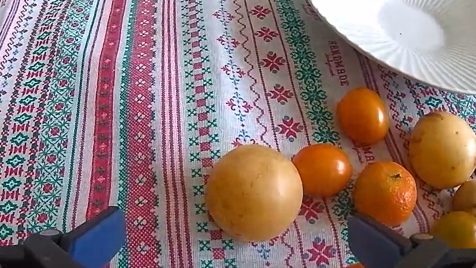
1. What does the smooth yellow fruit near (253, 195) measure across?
I'd estimate 4.9 cm.
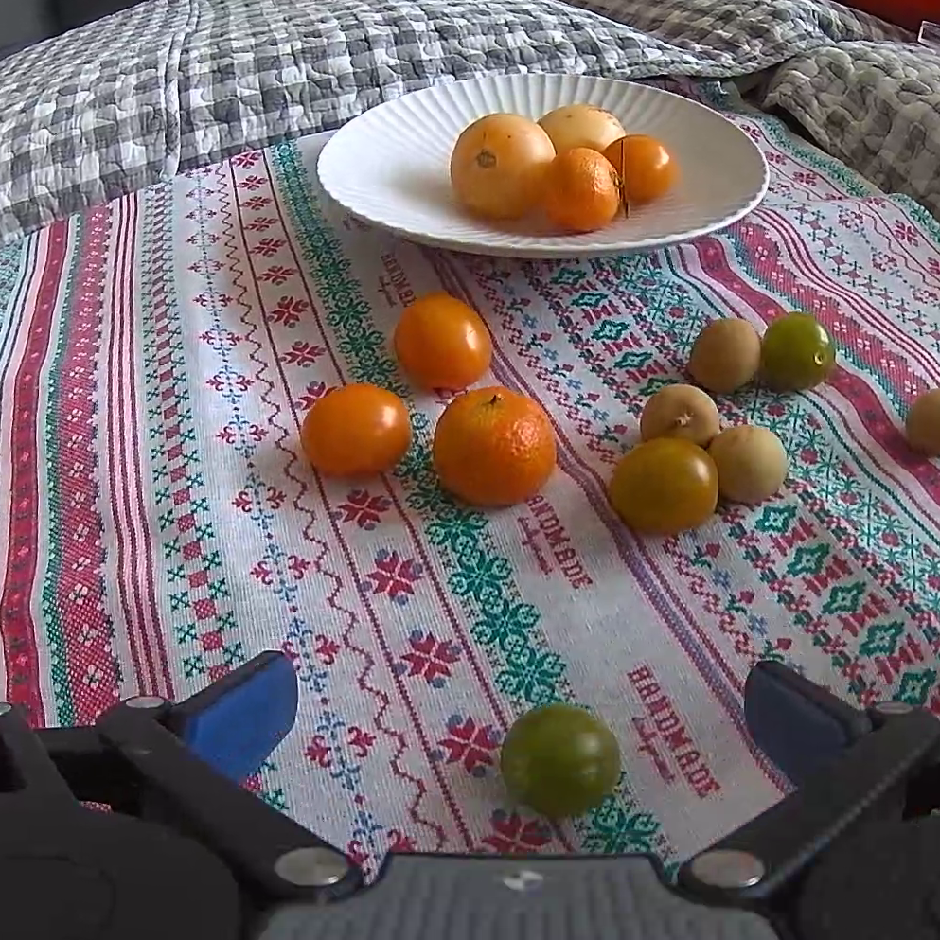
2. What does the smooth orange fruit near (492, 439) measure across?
I'd estimate 3.6 cm.
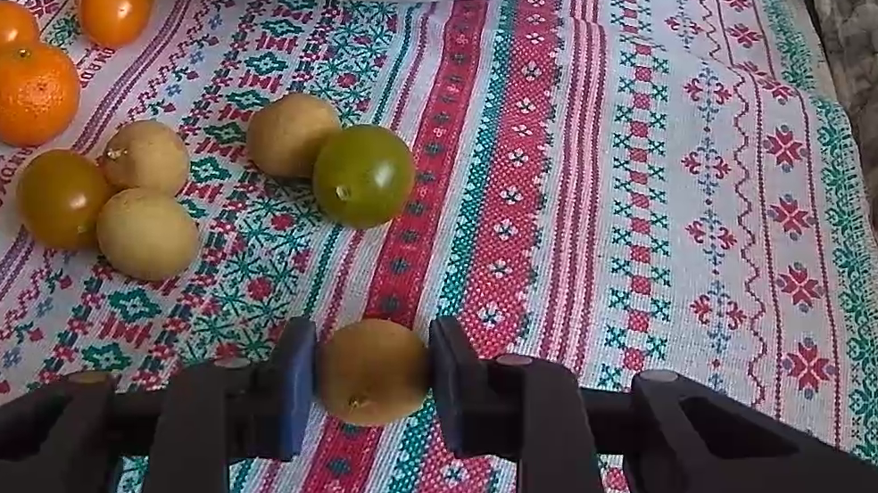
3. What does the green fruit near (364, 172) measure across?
I'd estimate 2.7 cm.
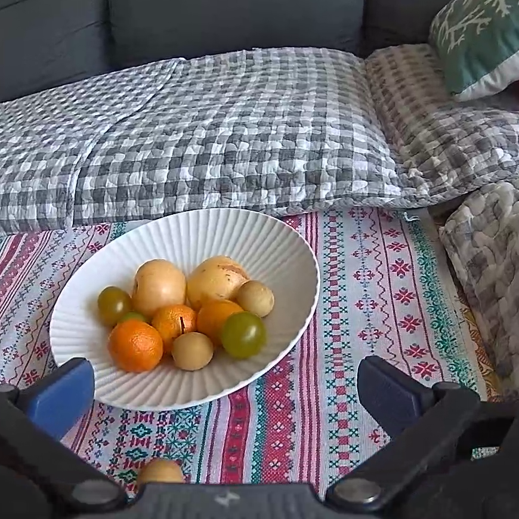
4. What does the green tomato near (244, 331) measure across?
I'd estimate 2.8 cm.
